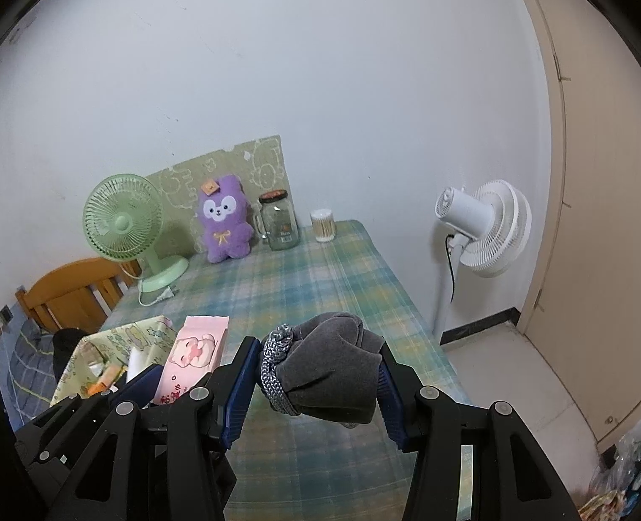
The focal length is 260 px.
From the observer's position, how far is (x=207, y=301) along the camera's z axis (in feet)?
1.652

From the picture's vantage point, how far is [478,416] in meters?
0.062

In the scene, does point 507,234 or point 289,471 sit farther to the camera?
point 507,234

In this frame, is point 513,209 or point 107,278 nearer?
point 513,209

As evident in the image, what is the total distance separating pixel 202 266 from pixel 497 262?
782mm

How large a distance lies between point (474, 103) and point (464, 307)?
0.841 metres

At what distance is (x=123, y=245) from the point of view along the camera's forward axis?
19.09 inches

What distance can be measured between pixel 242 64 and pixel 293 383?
2.418 ft

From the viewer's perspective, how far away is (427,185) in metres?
0.747

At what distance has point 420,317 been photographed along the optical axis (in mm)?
375

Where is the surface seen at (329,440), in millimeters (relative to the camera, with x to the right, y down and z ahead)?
(11, 191, 230)

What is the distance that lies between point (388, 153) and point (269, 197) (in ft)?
1.197

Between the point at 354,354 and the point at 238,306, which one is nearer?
the point at 354,354

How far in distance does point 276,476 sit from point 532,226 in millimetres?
1248

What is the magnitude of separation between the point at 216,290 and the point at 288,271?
16.7cm

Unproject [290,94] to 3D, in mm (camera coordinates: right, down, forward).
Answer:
(-74, -439, 583)

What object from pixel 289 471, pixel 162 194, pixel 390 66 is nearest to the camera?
pixel 289 471

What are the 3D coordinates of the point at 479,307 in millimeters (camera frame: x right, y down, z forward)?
(752, 207, 1047)

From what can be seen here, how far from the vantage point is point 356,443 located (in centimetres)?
22.2

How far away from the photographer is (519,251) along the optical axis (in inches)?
20.31

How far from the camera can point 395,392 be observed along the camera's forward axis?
0.252ft

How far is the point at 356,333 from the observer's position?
0.316 feet

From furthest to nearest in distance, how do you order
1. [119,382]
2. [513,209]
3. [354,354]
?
[513,209], [119,382], [354,354]
